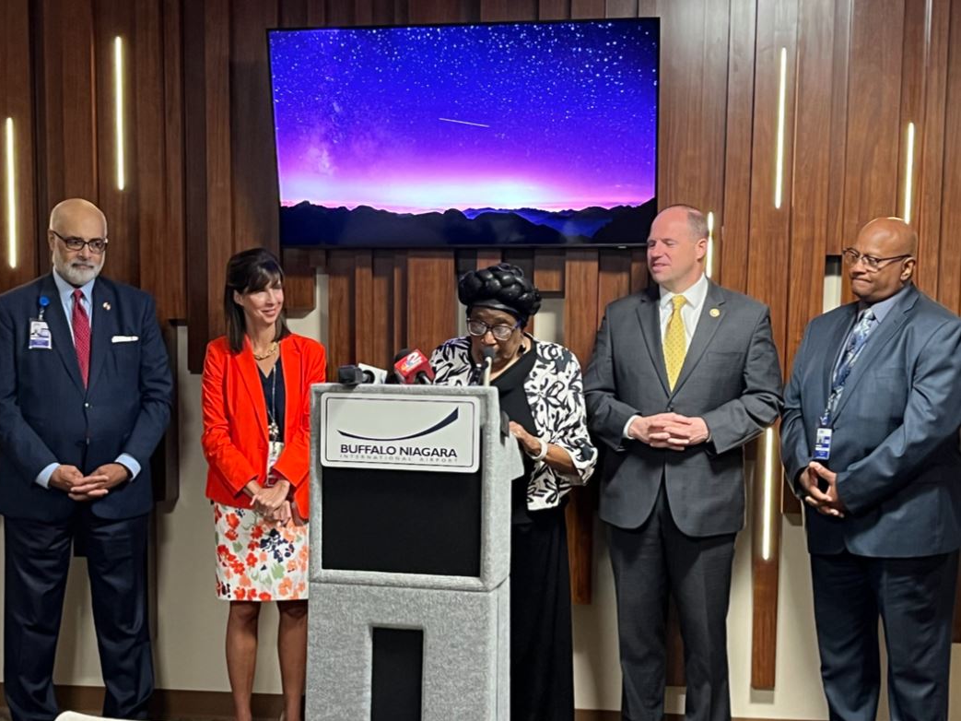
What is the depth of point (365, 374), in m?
2.779
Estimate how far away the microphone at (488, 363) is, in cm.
291.0
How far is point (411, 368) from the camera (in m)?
2.865
